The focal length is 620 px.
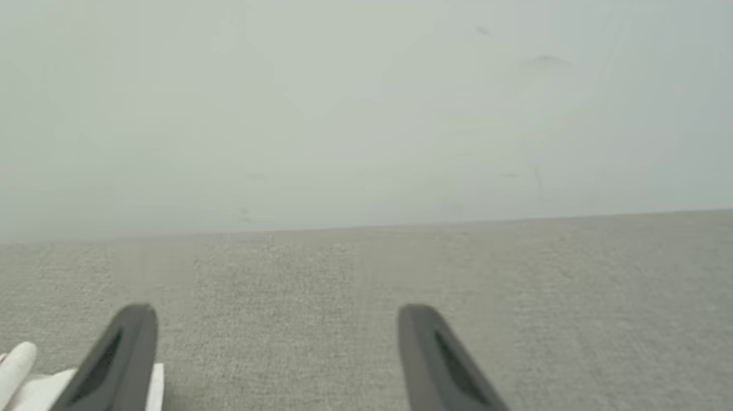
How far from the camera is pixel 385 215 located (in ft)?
1.934

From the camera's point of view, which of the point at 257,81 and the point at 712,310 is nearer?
the point at 712,310

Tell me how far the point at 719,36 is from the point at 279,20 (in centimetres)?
34.8

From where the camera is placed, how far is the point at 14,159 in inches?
21.95

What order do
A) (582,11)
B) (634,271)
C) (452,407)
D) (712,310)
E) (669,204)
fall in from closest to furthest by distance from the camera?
(452,407), (712,310), (634,271), (582,11), (669,204)

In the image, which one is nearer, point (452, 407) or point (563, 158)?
point (452, 407)

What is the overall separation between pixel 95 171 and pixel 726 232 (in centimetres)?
50.6

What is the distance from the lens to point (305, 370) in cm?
26.6

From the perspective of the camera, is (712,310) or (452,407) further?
(712,310)

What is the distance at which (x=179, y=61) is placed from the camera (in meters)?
0.530

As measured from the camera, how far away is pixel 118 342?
89mm

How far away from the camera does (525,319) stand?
1.005 ft

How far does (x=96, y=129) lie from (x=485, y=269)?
1.270 ft

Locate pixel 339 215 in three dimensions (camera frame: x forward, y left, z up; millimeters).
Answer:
(588, 26, -9)

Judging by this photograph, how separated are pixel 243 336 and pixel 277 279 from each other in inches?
2.53

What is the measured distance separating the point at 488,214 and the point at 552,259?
0.736 feet

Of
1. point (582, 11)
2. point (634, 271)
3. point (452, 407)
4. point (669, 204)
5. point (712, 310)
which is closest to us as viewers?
point (452, 407)

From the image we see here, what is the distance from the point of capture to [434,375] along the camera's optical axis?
89 mm

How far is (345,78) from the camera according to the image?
54.1 centimetres

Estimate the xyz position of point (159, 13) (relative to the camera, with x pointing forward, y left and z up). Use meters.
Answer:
(0.515, 0.174, 0.162)

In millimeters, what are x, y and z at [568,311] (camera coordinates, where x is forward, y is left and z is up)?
(313, -99, -53)

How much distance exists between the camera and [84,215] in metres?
0.581

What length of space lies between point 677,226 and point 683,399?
183mm
